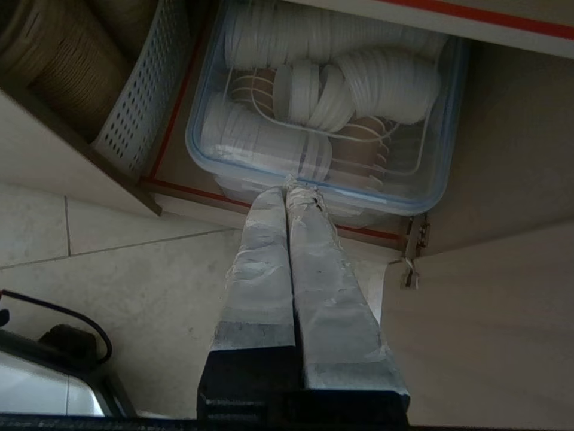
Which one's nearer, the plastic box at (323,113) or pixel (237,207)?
Between the plastic box at (323,113) and pixel (237,207), the one more in the foreground is the plastic box at (323,113).
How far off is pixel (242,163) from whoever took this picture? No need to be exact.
The depth of pixel (242,163) is 18 inches.
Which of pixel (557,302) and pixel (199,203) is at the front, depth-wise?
Out of pixel (557,302) and pixel (199,203), closest to the camera is pixel (557,302).
